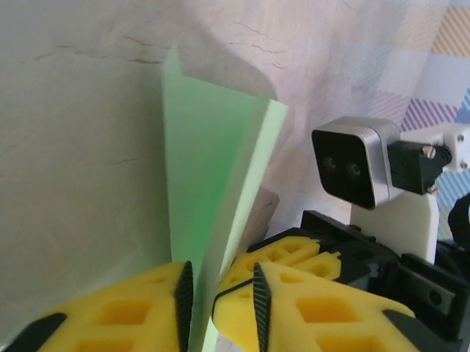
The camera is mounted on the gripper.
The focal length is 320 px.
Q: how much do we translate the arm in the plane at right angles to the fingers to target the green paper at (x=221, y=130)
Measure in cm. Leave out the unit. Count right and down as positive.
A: 0.0, -2.8
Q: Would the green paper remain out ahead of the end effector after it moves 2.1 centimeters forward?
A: yes
